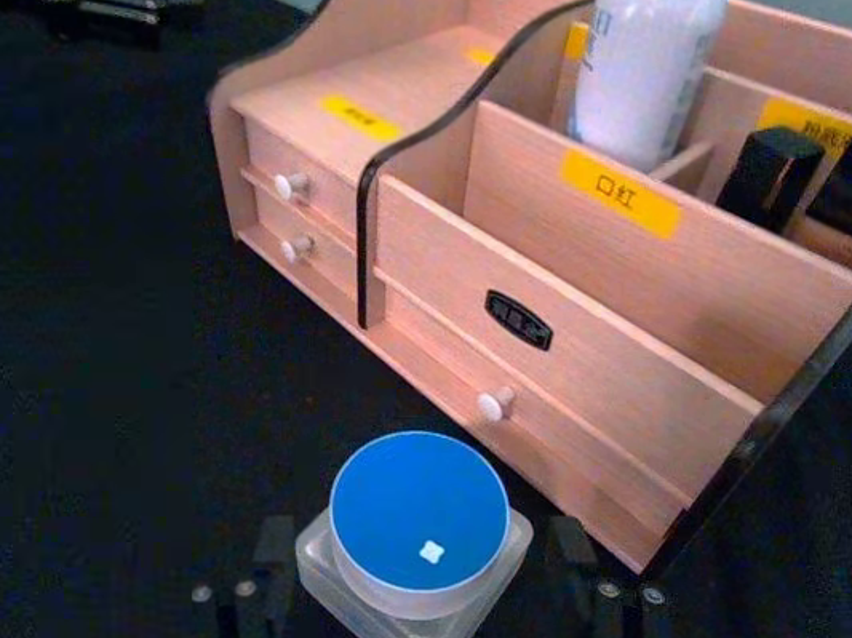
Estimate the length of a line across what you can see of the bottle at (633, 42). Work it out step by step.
True span ≈ 4.2 cm
Endpoints: (592, 27), (703, 68)
Span in pixels = √((703 − 592)² + (68 − 27)²) = 118 px
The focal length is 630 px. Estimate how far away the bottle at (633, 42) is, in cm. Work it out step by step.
Depth = focal length × true span ÷ span in pixels = 630 × 4.2 ÷ 118 = 22.4 cm
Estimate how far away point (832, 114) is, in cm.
22.6
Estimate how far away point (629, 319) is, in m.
0.262
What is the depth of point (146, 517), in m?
0.244
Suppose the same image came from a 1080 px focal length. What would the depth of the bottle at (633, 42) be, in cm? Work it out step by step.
Depth = focal length × true span ÷ span in pixels = 1080 × 4.2 ÷ 118 = 38.4 cm
